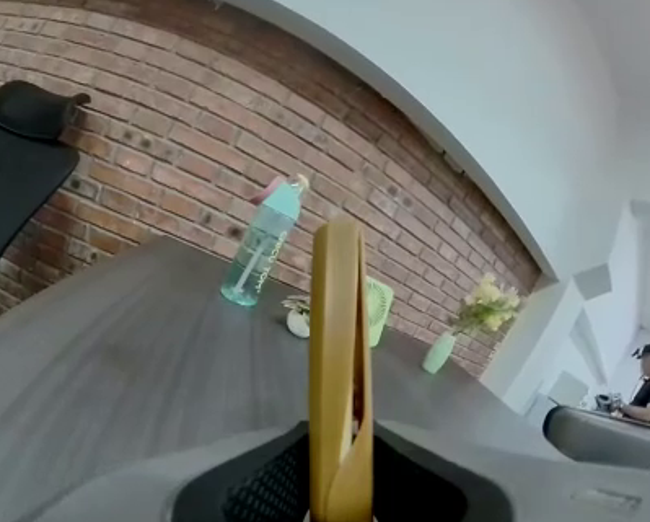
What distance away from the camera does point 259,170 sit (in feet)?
2.27

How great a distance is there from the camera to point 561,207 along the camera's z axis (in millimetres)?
918

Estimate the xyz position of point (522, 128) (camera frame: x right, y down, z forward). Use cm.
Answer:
(74.3, -55.1, 75.1)

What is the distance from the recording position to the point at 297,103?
679mm

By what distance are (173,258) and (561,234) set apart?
63.63 inches

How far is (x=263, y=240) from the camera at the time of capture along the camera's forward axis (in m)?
0.45

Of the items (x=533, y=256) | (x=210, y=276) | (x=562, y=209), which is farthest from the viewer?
(x=533, y=256)

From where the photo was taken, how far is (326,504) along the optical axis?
0.197 ft

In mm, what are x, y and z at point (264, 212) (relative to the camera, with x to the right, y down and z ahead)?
(-108, -87, 442)

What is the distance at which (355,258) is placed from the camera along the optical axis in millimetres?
97

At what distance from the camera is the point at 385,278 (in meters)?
0.89

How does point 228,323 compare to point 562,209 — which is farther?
point 562,209

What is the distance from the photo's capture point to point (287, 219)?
453 millimetres

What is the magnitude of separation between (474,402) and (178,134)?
1.11 metres

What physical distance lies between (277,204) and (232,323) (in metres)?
0.22

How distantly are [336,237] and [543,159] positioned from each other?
125.2cm

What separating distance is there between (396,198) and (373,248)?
193mm

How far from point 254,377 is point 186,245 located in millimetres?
519

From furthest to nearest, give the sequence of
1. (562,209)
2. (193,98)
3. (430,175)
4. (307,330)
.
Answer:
(562,209) → (430,175) → (193,98) → (307,330)

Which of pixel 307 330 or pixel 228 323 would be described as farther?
pixel 307 330

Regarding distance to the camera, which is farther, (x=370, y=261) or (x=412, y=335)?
(x=412, y=335)

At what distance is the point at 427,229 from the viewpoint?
89.1 centimetres

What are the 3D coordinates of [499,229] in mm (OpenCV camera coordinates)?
(806, -173, 999)
